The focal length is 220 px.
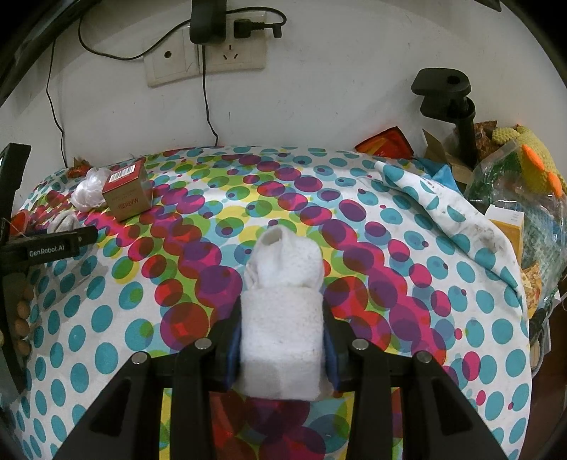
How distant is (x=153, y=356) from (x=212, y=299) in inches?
2.27

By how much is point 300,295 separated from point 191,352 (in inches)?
1.96

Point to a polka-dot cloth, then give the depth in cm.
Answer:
[407, 248], 16.7 cm

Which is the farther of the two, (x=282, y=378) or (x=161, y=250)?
(x=161, y=250)

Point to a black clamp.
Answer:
[450,99]

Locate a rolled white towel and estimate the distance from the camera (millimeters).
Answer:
(283, 318), 85 millimeters

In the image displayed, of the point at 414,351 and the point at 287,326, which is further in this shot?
the point at 414,351

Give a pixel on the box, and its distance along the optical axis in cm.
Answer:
(127, 198), 17.6 cm

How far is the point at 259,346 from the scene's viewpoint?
80 mm

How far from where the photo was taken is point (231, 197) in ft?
0.69

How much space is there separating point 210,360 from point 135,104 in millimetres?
362

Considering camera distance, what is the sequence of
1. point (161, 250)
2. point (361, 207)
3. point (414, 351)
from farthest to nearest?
point (361, 207), point (161, 250), point (414, 351)

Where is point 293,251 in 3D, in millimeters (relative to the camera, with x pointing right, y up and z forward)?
(6, -3, 101)

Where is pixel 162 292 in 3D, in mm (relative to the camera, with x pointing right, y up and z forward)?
(-85, -35, 140)

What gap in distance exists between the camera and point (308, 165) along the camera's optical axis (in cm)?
25.5

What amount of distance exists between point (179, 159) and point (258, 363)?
295 millimetres

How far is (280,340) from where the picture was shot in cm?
8.1

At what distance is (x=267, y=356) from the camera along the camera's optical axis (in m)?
0.08

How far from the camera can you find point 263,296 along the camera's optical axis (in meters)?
0.09

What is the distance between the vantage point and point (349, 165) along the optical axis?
259 millimetres

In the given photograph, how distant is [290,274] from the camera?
0.10 metres

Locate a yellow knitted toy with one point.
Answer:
(528, 152)
